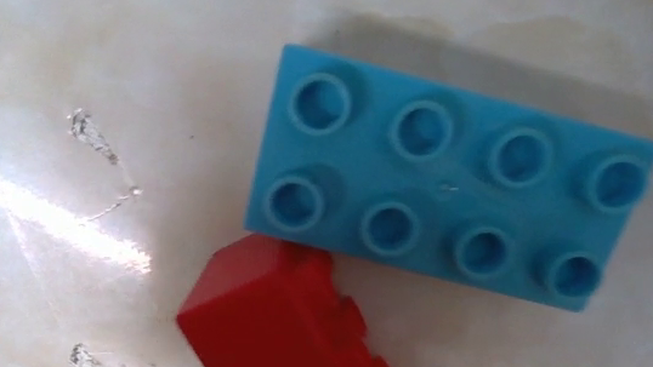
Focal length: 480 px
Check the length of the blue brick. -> 62 millimeters
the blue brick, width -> 31 millimeters
